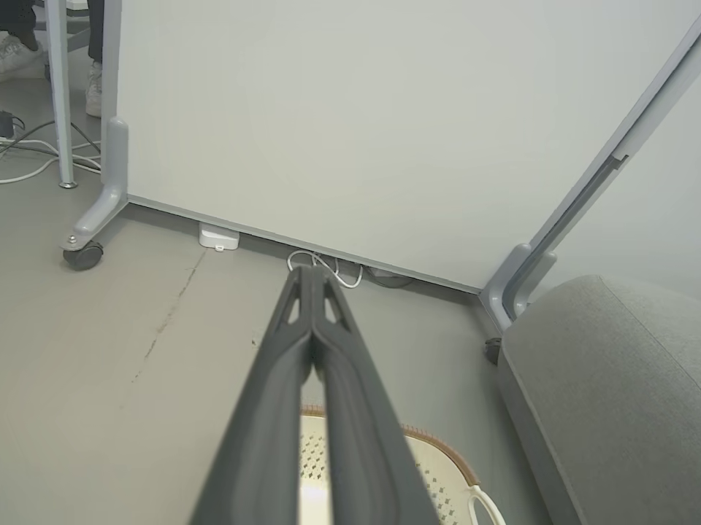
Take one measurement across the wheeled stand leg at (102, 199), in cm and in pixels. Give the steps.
Actual size ≈ 29.6 cm
Edges: (76, 269), (128, 133)
Size in pixels = √((128 - 76)² + (269 - 133)²) = 146 px
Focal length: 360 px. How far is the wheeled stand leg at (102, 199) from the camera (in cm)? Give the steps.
Depth = focal length × actual size / size in pixels = 360 × 29.6 / 146 = 73.0 cm
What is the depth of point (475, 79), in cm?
66.4
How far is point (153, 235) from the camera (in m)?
0.837
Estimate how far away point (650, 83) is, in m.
0.661
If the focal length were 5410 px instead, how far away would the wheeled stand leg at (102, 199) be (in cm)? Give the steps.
Depth = focal length × actual size / size in pixels = 5410 × 29.6 / 146 = 1096.8 cm
